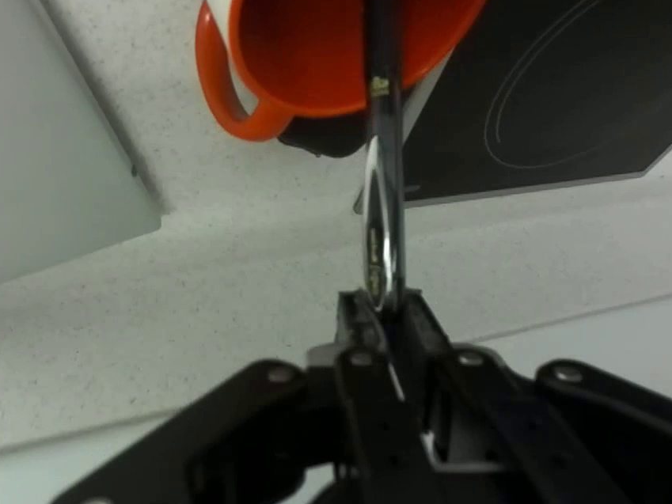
Depth estimate for the surface at x=9, y=172, please. Measure in mm. Answer in JSON.
=> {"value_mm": 273}
how far between the surface at x=233, y=311 and the surface at x=9, y=172
Measure in mm. Answer in JSON.
=> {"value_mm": 200}
Depth-wise, the surface at x=134, y=270 or the surface at x=666, y=354: which comes first? Answer in JSON.
=> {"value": "surface at x=134, y=270"}
how far away is the surface at x=434, y=289 from the camera in this shot
Measure in mm. Answer in JSON.
=> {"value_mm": 496}
Is the surface at x=114, y=308 out past 200 mm from the camera? Answer in JSON.
=> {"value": true}
What distance separates the surface at x=233, y=311 from the camera? Measure in mm. Answer in JSON.
=> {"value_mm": 433}
what is distance of the surface at x=108, y=346 to the camera
Measure in mm. Answer in JSON.
=> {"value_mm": 391}
